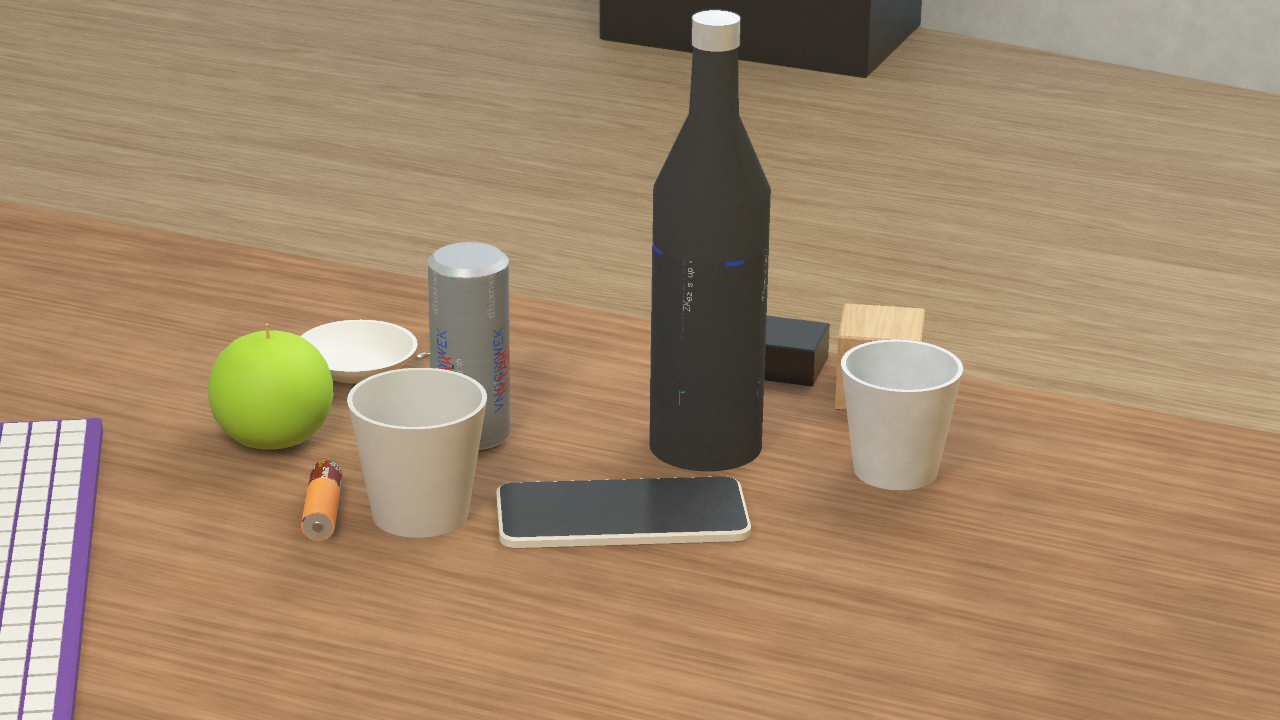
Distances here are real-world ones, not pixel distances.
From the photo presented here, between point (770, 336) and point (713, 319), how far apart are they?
179 millimetres

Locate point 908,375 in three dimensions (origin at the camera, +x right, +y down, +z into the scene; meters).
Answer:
(0.179, 0.010, 1.801)

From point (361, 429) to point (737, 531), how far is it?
0.244 metres

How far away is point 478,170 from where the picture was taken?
4249 millimetres

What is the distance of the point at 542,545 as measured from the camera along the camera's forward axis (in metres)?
1.693

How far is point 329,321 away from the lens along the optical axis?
6.560ft

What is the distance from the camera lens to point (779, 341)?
1910mm

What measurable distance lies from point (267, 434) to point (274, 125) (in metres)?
2.699

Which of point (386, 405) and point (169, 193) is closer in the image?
point (386, 405)

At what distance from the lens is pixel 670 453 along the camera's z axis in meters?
1.795

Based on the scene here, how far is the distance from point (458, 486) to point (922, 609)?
300 mm

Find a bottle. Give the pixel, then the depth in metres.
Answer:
(710, 271), 1.730 metres

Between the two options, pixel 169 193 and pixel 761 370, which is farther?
pixel 169 193

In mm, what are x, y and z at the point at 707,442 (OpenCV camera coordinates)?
(44, 54, 1782)

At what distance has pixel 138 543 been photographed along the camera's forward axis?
1695 millimetres

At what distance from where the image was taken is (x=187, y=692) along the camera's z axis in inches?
60.62

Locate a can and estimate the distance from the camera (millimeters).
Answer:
(473, 326), 1767 millimeters

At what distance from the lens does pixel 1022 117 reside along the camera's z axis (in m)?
4.495

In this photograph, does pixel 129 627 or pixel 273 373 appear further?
pixel 273 373
